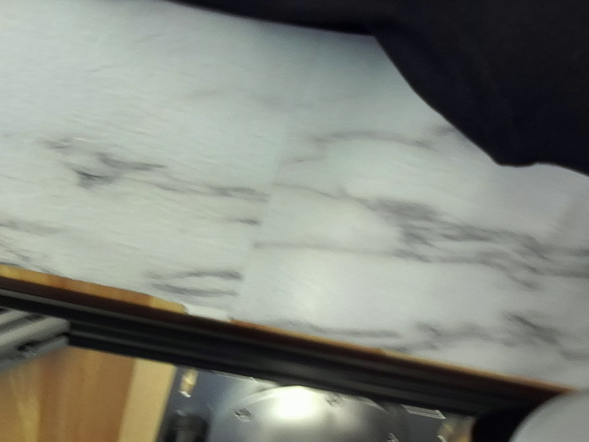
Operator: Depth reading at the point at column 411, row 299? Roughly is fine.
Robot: 37 centimeters
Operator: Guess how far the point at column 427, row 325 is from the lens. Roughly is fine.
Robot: 38 centimeters
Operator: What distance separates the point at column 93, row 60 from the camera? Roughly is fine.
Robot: 29 centimeters
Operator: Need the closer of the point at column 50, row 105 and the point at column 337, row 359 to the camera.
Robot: the point at column 50, row 105
